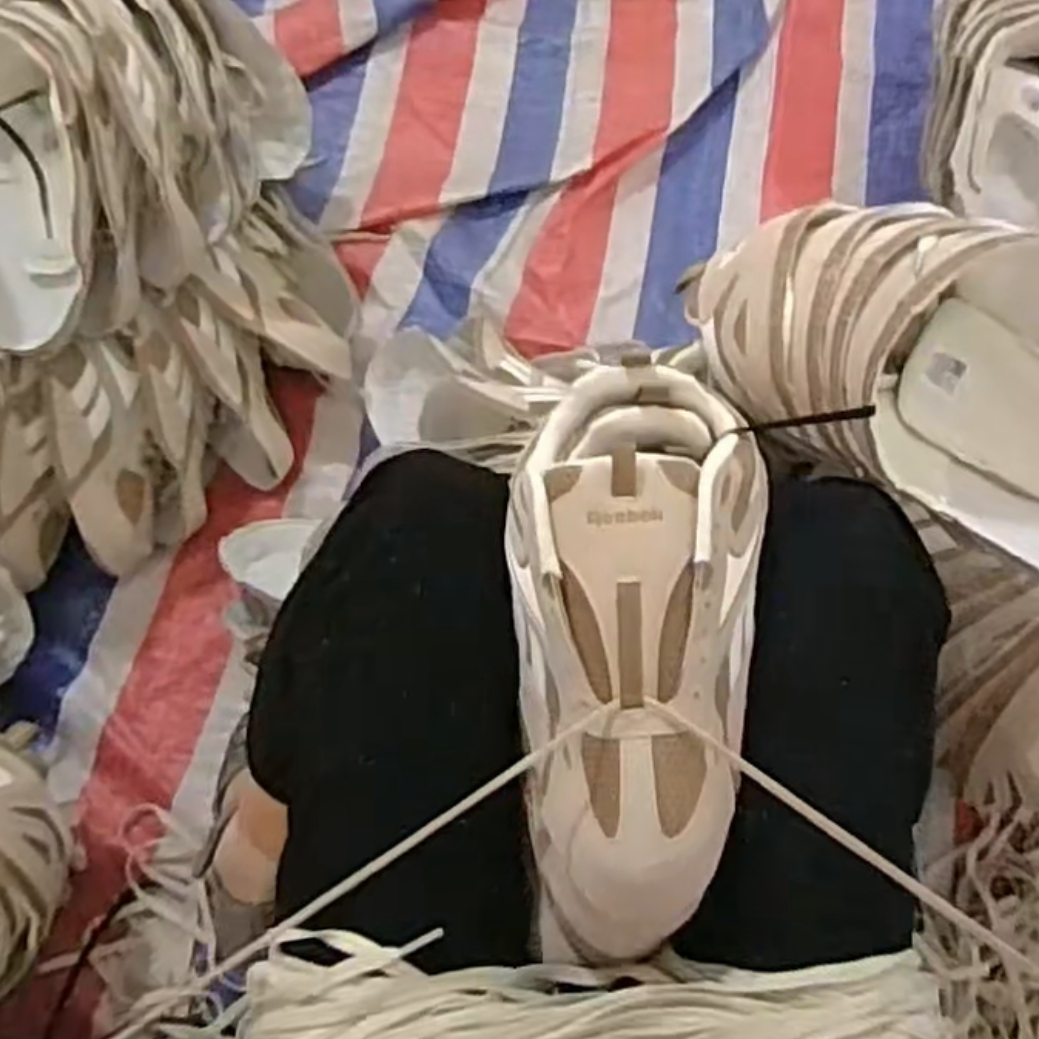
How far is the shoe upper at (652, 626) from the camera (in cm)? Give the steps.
Endpoints: (634, 361), (634, 960)
True span ≈ 28.6 cm
Apparent span = 960 − 361 = 599 px
Focal length ≈ 990 px
Distance from the camera = focal length × true span ÷ apparent span = 990 × 28.6 ÷ 599 = 47.3 cm
